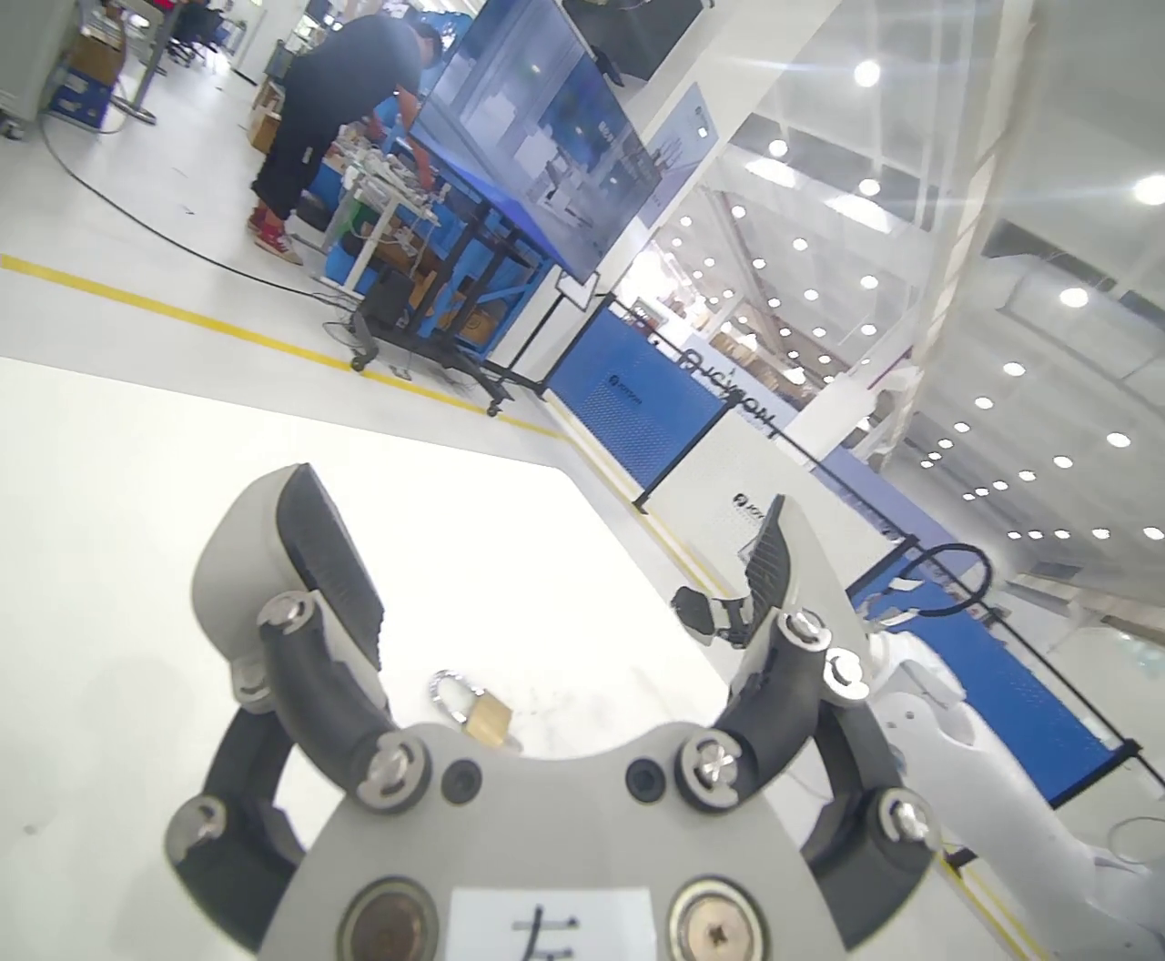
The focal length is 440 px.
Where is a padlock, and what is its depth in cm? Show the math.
Position in the image: (487, 722)
Opposite edges: (431, 678), (506, 734)
Apparent size = sqrt((506 - 431)^2 + (734 - 678)^2) = 94 px
Real size ≈ 7.8 cm
Distance from the camera = focal length * real size / apparent size = 440 * 7.8 / 94 = 36.5 cm
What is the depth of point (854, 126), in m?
3.949
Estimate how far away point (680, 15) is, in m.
2.334
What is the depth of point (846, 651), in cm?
8.0
